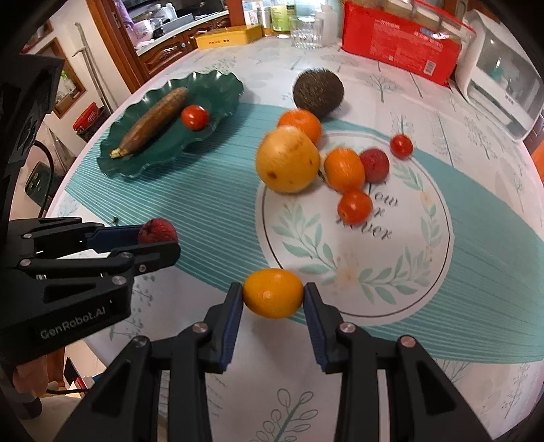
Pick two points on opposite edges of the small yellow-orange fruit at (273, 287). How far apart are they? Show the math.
Physical size ≈ 2.8 cm
Edge pixels: (273, 268), (273, 319)
Size in pixels = 319 - 268 = 51 px
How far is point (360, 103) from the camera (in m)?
0.236
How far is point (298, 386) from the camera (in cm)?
12.5
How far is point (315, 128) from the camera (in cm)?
17.8
